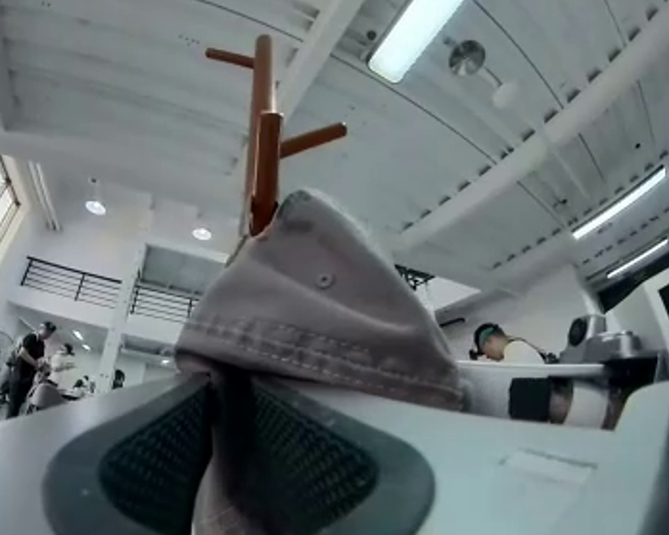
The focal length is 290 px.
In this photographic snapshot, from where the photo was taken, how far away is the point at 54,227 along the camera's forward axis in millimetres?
4244

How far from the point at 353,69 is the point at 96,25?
1543mm

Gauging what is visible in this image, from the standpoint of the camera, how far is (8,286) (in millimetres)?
3288

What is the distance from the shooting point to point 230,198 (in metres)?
2.084

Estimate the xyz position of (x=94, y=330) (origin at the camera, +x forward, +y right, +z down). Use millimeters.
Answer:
(4425, -4592, 1448)

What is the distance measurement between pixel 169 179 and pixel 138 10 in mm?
1159

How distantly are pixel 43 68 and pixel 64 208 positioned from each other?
16.903ft

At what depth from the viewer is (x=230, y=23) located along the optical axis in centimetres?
115.0

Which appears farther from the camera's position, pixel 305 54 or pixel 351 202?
pixel 351 202

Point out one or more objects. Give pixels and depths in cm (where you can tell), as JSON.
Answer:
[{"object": "cap", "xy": [313, 300]}, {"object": "rack", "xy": [263, 144], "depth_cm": 17.0}]

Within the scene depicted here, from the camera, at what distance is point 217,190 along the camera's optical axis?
79.87 inches

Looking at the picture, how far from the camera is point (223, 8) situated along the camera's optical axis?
1065 millimetres

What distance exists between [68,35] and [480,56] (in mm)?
2247

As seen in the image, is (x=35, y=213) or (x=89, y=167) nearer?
(x=89, y=167)

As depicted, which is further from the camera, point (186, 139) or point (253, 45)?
point (186, 139)

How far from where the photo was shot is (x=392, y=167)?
7.799ft

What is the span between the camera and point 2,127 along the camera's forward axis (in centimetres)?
97.9

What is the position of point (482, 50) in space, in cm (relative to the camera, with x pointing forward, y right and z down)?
(119.1, 78.3, -98.3)
